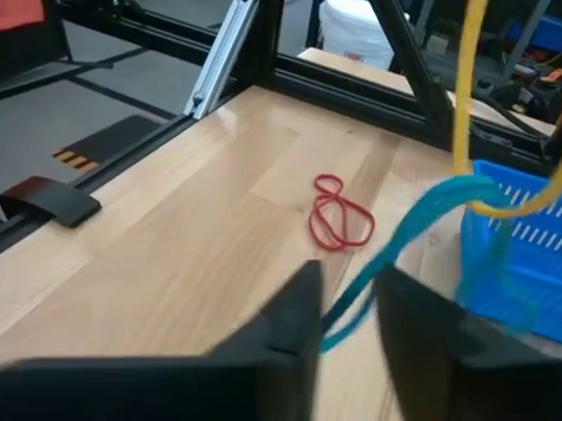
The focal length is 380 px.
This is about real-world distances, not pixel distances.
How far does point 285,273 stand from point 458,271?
12.6 cm

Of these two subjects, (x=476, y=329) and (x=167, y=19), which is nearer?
(x=476, y=329)

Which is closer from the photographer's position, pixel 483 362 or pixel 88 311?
pixel 483 362

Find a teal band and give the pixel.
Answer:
(413, 233)

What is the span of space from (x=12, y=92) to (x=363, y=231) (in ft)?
7.449

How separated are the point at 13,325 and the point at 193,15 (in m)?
3.466

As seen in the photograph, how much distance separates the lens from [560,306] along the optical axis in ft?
0.661

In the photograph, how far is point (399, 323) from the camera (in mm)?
79

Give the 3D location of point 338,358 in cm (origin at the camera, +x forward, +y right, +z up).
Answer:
(20.5, 3.2, -8.0)

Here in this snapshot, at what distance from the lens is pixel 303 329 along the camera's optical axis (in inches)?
2.61

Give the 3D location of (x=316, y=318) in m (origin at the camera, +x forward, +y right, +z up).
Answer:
(0.072, 0.007, -0.020)

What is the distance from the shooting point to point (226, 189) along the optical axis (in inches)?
11.86

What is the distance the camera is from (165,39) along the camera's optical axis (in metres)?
0.474

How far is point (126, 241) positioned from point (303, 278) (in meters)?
0.187

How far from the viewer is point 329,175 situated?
330mm

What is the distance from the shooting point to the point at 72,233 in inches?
9.77

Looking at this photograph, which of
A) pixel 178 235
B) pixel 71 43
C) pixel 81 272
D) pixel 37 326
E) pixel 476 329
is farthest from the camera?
pixel 71 43

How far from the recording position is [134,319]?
0.209m
